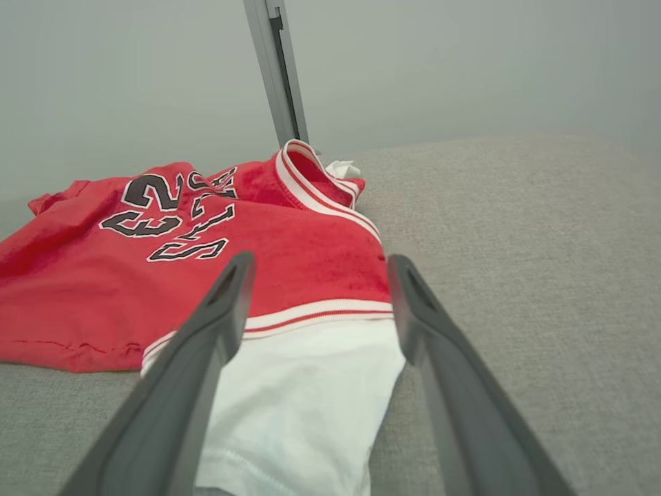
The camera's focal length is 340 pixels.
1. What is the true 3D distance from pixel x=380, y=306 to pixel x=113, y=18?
~706 mm.
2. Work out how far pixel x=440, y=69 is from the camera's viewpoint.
~602 mm.
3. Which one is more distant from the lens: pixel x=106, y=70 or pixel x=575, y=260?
Pixel x=106, y=70.
